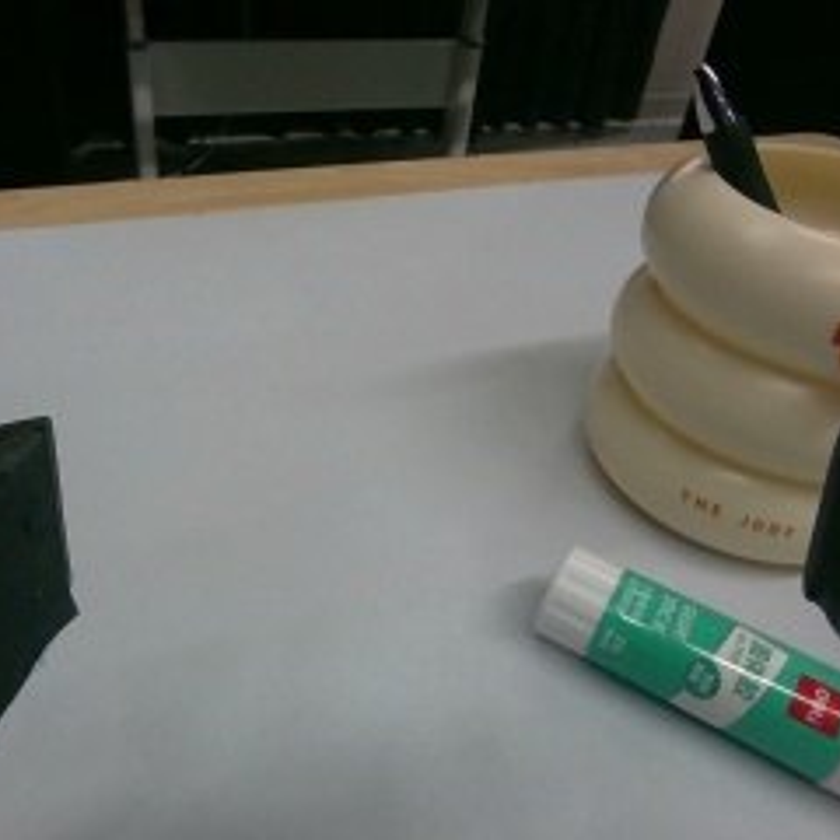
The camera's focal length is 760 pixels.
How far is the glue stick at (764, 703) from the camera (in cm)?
17.4
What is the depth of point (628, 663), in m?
0.183
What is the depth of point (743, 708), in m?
0.172
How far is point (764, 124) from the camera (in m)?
1.186
